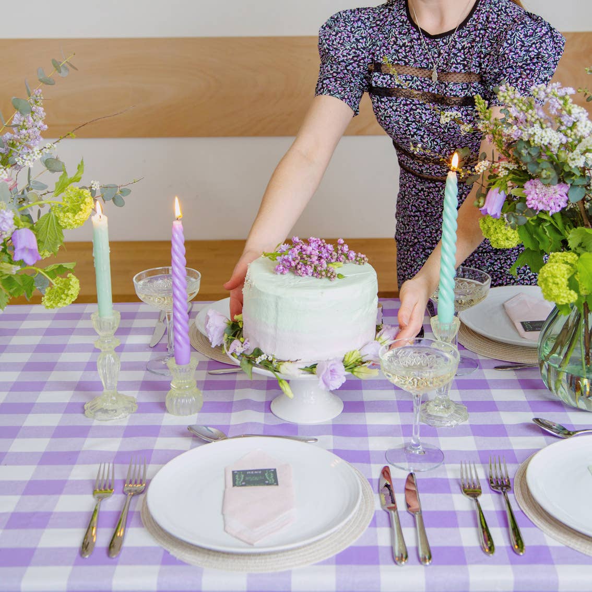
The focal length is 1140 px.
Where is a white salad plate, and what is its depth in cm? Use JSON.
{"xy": [203, 494], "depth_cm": 153.5}
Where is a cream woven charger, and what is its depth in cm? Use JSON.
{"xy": [268, 559], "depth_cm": 142.6}
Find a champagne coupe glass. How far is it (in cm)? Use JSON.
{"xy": [417, 381], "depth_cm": 157.2}
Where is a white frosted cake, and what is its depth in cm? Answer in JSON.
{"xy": [309, 311], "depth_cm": 168.0}
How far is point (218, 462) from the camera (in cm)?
160.3
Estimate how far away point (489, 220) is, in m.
1.71
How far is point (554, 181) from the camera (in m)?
1.60
